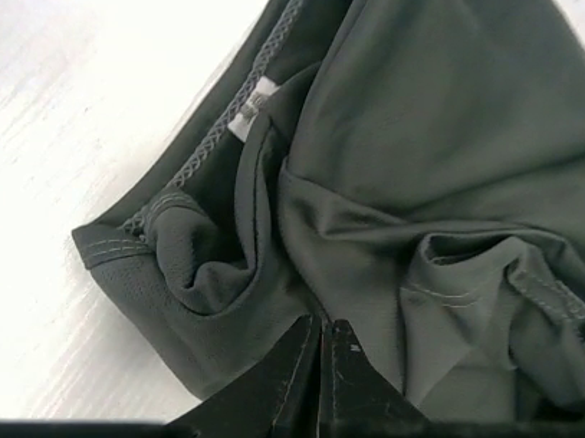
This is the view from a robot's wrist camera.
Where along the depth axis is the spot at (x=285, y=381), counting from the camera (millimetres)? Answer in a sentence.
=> The spot at (x=285, y=381) sits 96 millimetres from the camera.
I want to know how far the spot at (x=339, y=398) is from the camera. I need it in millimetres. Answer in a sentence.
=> The spot at (x=339, y=398) appears at a camera distance of 87 millimetres.
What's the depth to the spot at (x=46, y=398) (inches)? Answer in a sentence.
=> The spot at (x=46, y=398) is at a depth of 6.5 inches.
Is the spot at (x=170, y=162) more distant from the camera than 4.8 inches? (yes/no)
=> yes
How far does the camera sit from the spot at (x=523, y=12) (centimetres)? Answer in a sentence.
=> Looking through the camera, the spot at (x=523, y=12) is about 18.1 centimetres away.
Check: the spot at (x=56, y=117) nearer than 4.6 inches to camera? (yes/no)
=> no
